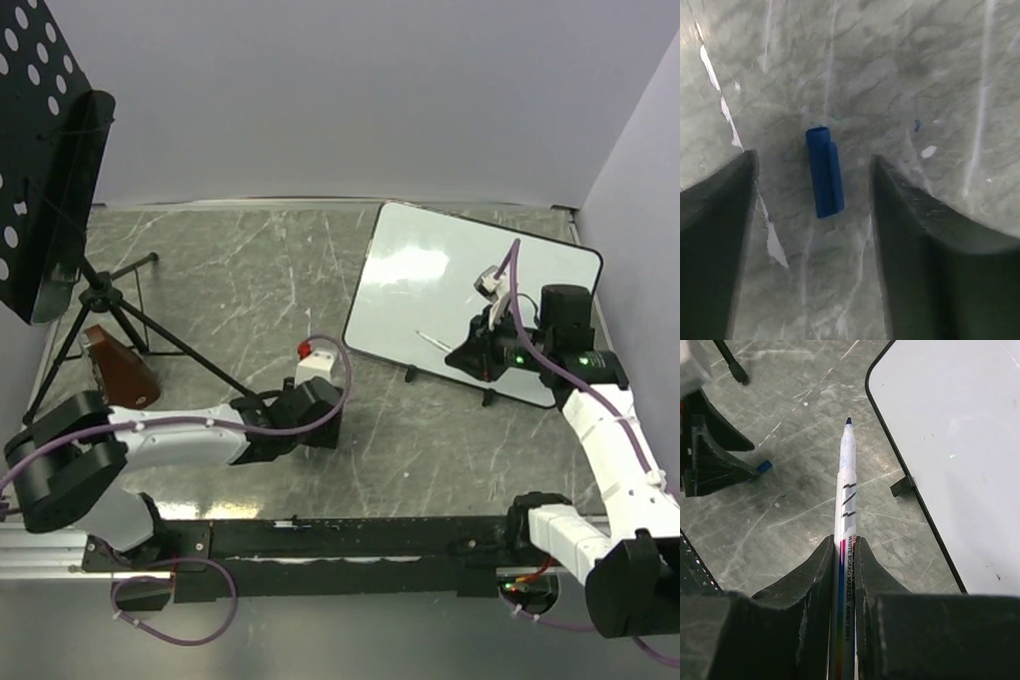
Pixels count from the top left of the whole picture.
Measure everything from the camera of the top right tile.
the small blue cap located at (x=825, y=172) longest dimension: 0.042 metres.
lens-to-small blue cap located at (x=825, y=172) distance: 0.165 metres.
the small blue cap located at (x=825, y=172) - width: 0.013 metres.
